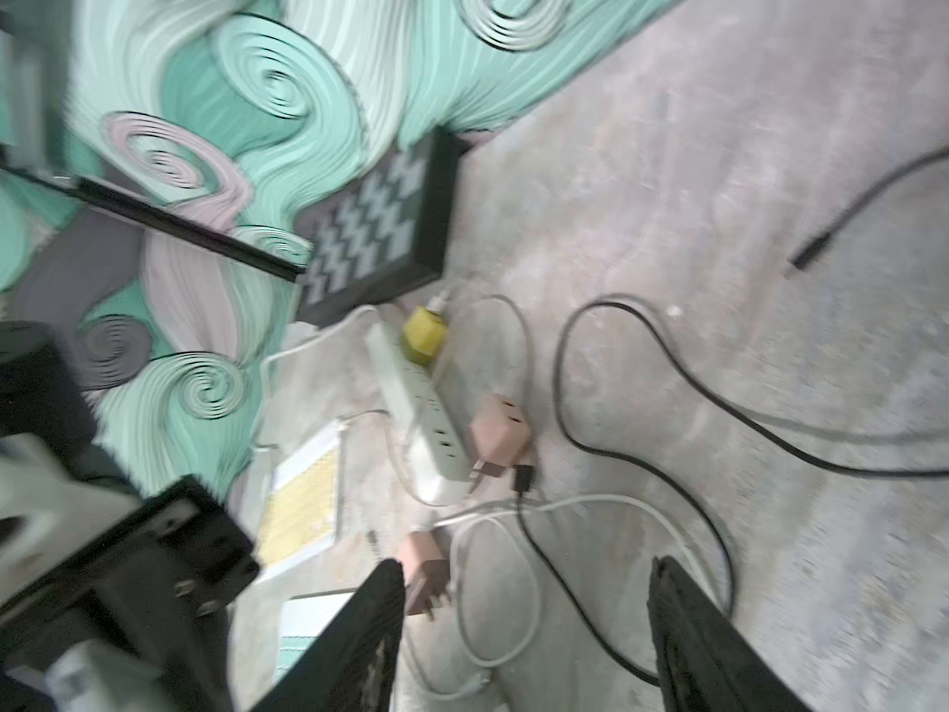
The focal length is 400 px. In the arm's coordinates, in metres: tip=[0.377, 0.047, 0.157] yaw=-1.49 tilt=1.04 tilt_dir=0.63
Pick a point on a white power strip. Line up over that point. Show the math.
White power strip: pixel (438, 458)
Spot straight below the gripper: (725, 549)
Error right in the image ≈ -0.193 m
Error up in the image ≈ 0.054 m
Image right, in the arm's axes = (cos(yaw), sin(yaw)) = (cos(-1.49), sin(-1.49)) = (0.081, -0.997)
Image up, in the arm's axes = (-sin(yaw), cos(yaw)) = (0.997, 0.081)
Move = error right · image right + error up · image up = -0.193 · (0.081, -0.997) + 0.054 · (0.997, 0.081) = (0.038, 0.197) m
Target = tip + move = (0.377, 0.047) + (0.038, 0.197) = (0.415, 0.244) m
Length of the move = √(0.038² + 0.197²) = 0.201 m
Lined up before moving (within 0.02 m)? 0.201 ≥ 0.02, so no
